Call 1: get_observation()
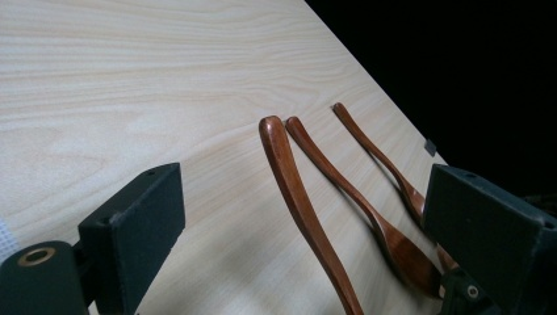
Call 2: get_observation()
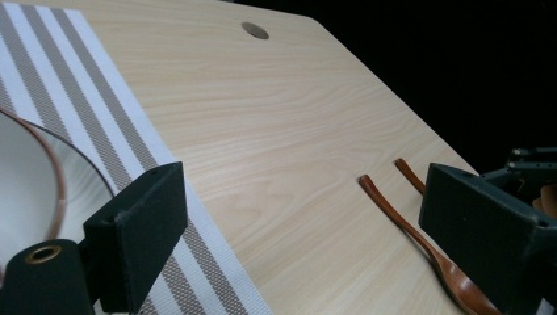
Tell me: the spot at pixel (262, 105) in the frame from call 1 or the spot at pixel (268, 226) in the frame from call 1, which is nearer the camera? the spot at pixel (268, 226) in the frame from call 1
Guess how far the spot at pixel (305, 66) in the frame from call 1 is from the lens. 34.1 centimetres
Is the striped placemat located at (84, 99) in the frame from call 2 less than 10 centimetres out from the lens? no
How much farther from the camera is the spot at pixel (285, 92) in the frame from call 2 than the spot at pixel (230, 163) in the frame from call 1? 20.6 centimetres
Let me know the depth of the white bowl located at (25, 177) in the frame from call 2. 11.6 centimetres
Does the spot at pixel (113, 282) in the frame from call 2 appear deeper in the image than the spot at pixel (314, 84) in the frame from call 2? no
